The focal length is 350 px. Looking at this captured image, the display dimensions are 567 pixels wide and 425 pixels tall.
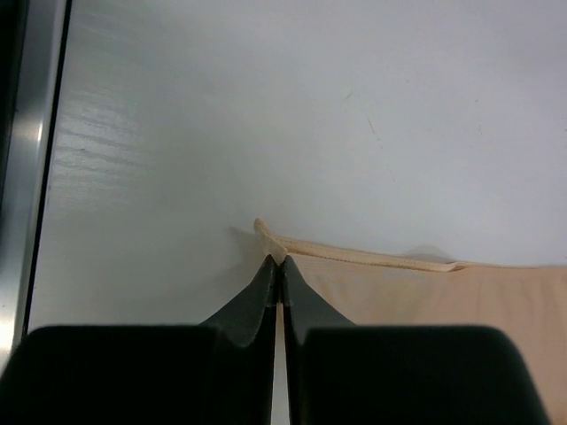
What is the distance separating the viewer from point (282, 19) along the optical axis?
0.550 feet

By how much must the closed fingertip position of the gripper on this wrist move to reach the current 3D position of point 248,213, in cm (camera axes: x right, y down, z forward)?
(-1.3, -2.1, 0.7)

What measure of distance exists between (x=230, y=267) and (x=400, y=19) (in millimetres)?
189

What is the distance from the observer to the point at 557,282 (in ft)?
1.151

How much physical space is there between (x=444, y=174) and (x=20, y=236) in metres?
0.244

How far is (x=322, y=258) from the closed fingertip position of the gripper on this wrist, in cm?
3.6

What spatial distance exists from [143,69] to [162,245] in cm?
6.9

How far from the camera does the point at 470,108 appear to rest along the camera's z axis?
0.265m

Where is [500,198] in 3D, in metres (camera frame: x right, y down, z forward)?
(0.187, -0.013, 0.294)

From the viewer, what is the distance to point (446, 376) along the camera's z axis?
31 mm

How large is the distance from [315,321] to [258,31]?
0.137 m

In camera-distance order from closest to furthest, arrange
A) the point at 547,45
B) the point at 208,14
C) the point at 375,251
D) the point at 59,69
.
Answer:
the point at 59,69, the point at 208,14, the point at 375,251, the point at 547,45

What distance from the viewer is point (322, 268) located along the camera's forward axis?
0.177 meters

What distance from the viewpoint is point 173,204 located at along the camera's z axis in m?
0.140

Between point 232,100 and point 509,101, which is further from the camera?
point 509,101

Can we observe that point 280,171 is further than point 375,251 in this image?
No

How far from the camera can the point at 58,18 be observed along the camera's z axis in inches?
4.59

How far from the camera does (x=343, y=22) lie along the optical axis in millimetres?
190

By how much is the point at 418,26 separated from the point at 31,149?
23.2cm

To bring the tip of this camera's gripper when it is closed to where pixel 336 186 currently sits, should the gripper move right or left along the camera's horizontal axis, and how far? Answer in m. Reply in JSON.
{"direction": "right", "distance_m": 0.031}

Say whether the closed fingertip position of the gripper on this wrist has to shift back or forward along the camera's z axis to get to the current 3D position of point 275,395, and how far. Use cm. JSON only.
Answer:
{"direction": "back", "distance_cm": 5.8}

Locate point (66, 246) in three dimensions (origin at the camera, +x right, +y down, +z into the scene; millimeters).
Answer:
(-75, 12, 119)

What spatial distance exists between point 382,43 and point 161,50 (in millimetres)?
136

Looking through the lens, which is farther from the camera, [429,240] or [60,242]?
[429,240]

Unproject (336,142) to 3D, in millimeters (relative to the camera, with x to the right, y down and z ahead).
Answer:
(29, -39, 188)

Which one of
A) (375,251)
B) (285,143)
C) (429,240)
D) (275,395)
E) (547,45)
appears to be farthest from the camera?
(547,45)

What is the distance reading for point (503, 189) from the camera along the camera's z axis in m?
0.297
